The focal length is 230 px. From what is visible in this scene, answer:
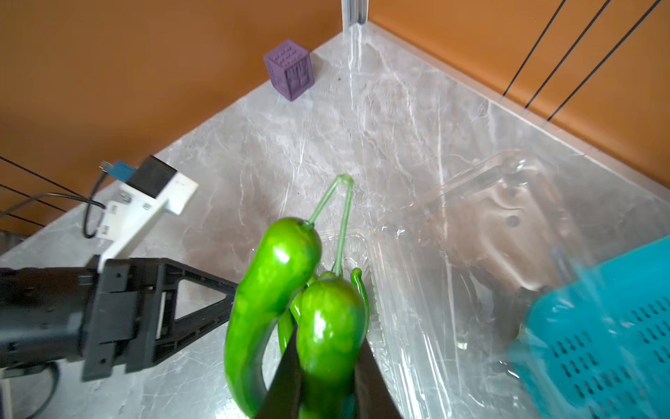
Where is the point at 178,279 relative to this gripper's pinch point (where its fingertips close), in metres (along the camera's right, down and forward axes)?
(-0.115, 0.002, 0.083)

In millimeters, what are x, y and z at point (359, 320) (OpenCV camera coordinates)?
(10, 34, 74)

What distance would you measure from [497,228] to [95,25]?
552 millimetres

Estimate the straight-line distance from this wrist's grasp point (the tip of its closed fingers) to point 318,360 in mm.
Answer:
26

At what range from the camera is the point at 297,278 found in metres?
0.082

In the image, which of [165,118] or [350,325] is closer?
[350,325]

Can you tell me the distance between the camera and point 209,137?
0.393m

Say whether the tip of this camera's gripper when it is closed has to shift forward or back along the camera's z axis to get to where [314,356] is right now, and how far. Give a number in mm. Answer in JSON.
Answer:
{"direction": "back", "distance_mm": 25}

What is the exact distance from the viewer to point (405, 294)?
0.856 ft

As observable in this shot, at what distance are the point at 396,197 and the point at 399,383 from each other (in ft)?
0.629

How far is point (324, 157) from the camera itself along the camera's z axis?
0.350m

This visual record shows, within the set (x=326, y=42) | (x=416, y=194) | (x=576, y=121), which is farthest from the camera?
(x=326, y=42)

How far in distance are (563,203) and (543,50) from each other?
0.648ft

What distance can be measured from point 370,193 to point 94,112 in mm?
413

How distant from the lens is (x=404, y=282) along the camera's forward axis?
0.871ft

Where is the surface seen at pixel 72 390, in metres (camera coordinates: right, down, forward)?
(-0.280, 0.189, 0.257)

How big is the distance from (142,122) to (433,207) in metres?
0.461

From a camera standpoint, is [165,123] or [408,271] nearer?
[408,271]

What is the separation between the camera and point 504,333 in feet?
0.774

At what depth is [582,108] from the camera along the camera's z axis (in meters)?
0.320

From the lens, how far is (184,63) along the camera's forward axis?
0.374 meters

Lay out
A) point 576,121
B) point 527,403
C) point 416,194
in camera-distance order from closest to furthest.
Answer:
point 527,403 → point 416,194 → point 576,121

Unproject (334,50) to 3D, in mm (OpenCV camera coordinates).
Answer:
(13, -278, 452)

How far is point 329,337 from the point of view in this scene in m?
0.070

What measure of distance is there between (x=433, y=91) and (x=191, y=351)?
1.554 ft

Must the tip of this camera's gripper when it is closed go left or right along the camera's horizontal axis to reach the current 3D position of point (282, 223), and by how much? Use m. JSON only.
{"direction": "left", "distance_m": 0.017}
